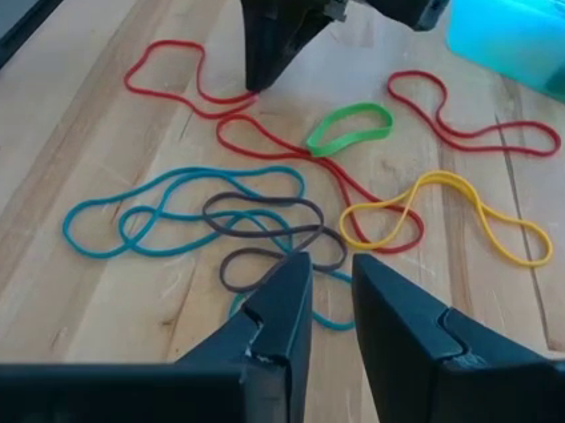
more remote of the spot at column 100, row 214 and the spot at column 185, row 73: The spot at column 185, row 73.
